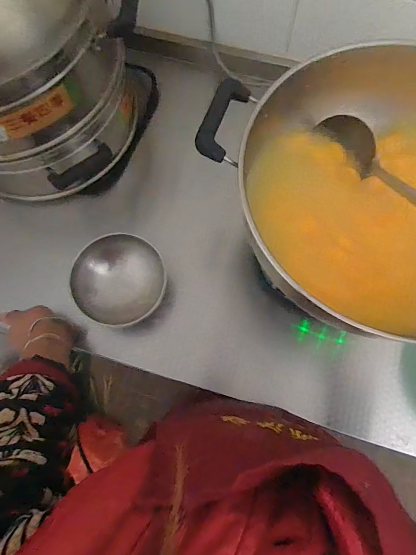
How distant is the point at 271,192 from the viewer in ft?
1.54

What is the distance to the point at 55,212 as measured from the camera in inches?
25.83

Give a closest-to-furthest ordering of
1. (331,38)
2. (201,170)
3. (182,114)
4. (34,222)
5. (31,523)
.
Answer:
(31,523) < (331,38) < (34,222) < (182,114) < (201,170)

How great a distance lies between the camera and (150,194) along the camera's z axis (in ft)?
2.53

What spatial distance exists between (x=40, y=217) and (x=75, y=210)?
0.07 meters

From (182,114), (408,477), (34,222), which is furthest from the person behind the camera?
(408,477)

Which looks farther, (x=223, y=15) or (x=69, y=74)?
(x=223, y=15)

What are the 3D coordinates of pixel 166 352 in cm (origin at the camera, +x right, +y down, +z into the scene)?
(-9.3, 16.9, 77.3)

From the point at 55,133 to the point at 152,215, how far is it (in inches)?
13.09

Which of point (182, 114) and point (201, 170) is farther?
point (201, 170)

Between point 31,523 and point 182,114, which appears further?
point 182,114

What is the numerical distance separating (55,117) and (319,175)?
0.37 m

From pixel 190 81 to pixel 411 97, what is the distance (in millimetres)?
439

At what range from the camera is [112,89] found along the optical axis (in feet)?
1.72

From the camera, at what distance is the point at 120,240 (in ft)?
1.77

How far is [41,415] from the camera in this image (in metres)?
0.37

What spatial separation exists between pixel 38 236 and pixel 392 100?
63.1 centimetres

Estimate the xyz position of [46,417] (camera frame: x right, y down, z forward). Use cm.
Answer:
(-17.0, 14.8, 36.5)

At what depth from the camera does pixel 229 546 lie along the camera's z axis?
0.639ft

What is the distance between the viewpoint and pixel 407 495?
3.933ft

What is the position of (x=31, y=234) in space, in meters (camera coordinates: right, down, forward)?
(-0.334, -0.081, 0.651)

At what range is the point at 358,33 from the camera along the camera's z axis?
551 millimetres

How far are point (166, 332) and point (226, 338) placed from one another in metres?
0.16
